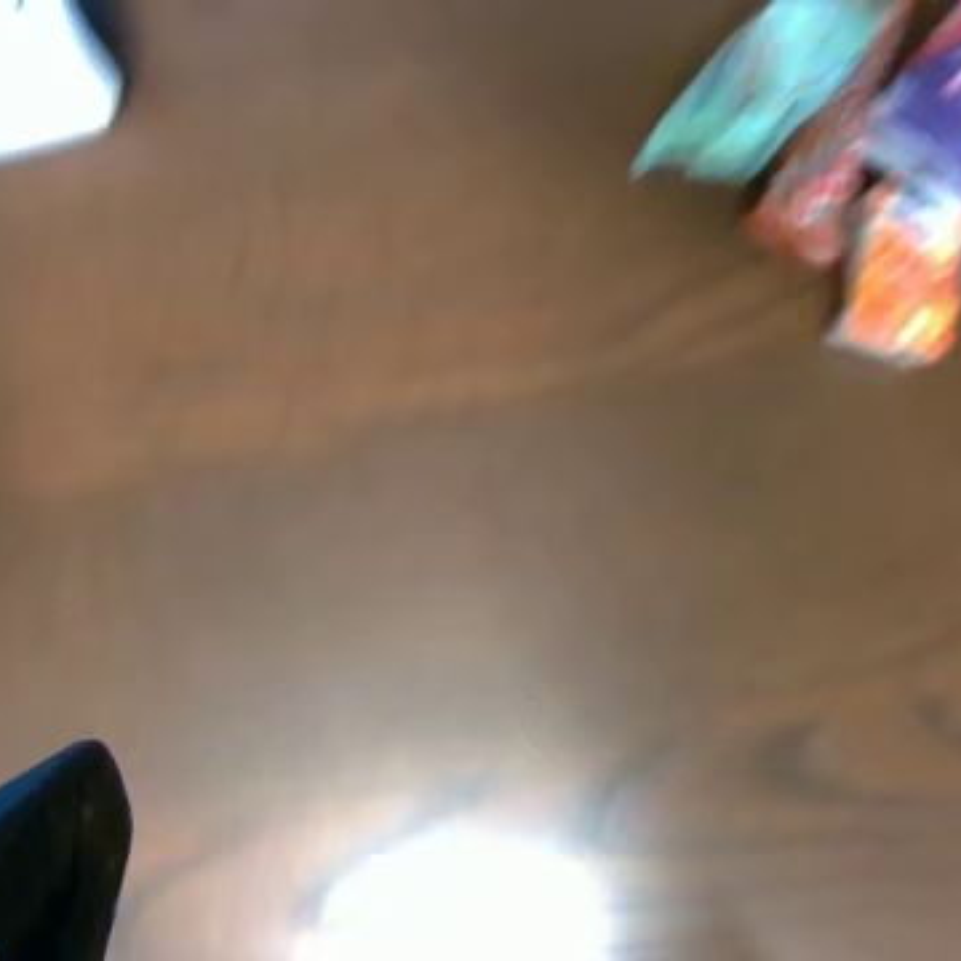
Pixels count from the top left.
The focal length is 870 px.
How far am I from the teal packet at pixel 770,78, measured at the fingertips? Something like 39.1 cm.
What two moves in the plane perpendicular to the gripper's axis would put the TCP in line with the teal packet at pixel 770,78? The in-plane displacement from the gripper axis to the teal packet at pixel 770,78 amounts to 10.7 cm to the right and 7.3 cm up.
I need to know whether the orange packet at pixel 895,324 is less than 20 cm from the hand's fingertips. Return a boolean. False
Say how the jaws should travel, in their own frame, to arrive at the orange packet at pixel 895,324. It's 16.5 cm to the right, 3.1 cm down and 32.3 cm forward in the gripper's frame.
